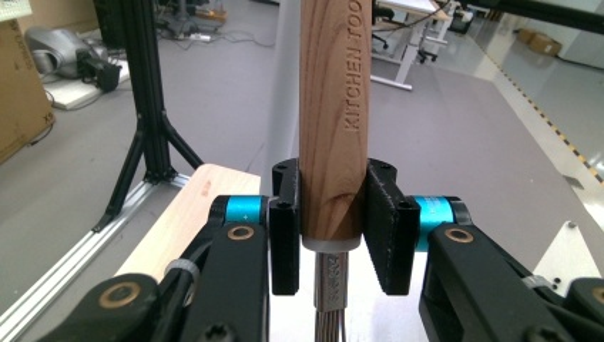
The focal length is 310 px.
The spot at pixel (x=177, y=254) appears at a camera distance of 0.46 meters.
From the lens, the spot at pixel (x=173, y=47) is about 2.64 meters away.
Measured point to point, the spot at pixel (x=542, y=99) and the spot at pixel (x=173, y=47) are 3.85 meters apart.
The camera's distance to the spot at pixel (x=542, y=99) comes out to 3.40 meters.
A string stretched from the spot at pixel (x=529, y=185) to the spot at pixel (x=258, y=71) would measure 2.12 meters.
